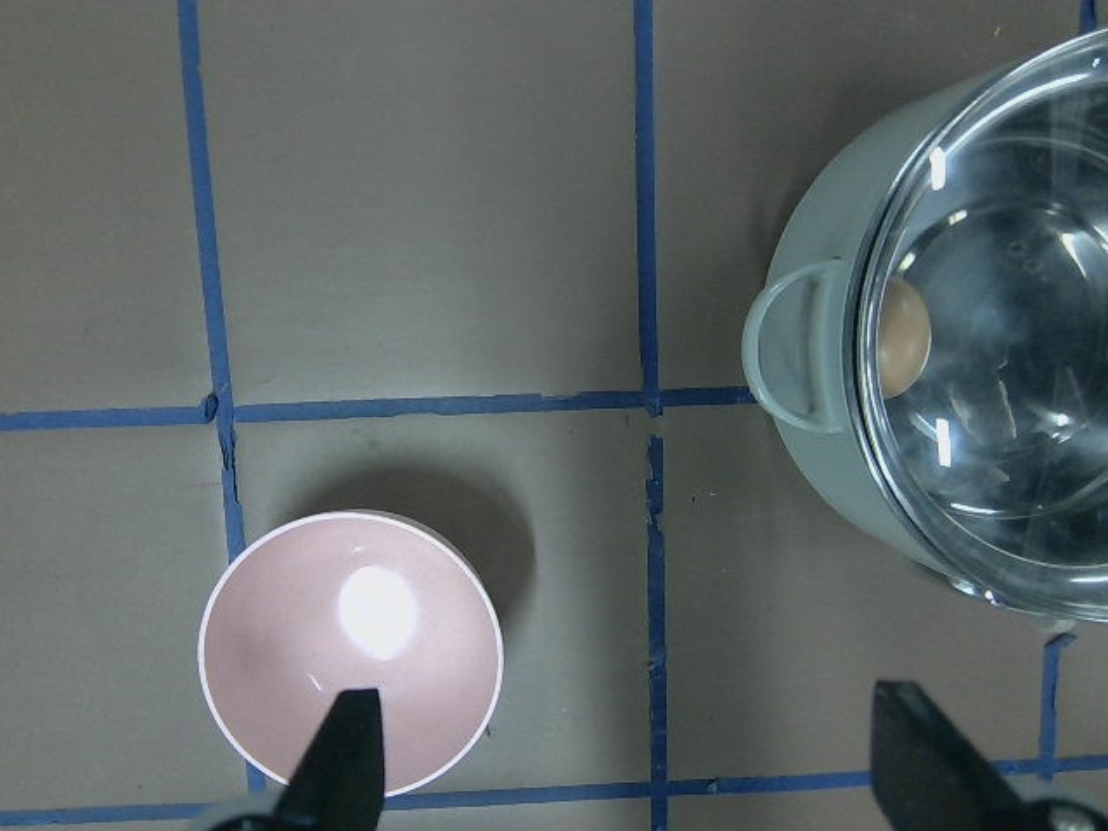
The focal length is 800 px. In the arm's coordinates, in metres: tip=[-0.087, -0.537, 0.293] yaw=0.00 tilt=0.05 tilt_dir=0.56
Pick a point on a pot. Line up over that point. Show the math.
Pot: pixel (925, 338)
Spot straight below the gripper: (562, 474)
Offset right in the image: about 0.172 m
Offset up in the image: about 0.074 m
Image right, in the arm's axes = (cos(yaw), sin(yaw)) = (cos(0.00), sin(0.00)) = (1.000, 0.000)
Image up, in the arm's axes = (-sin(yaw), cos(yaw)) = (0.000, 1.000)
Move = offset right * image right + offset up * image up = 0.172 * (1.000, 0.000) + 0.074 * (0.000, 1.000) = (0.172, 0.074) m
Target = tip + move = (-0.087, -0.537) + (0.172, 0.074) = (0.085, -0.463) m
Length of the move = sqrt(0.172^2 + 0.074^2) = 0.187 m
Lined up already (within 0.02 m)? 0.187 >= 0.02, so no
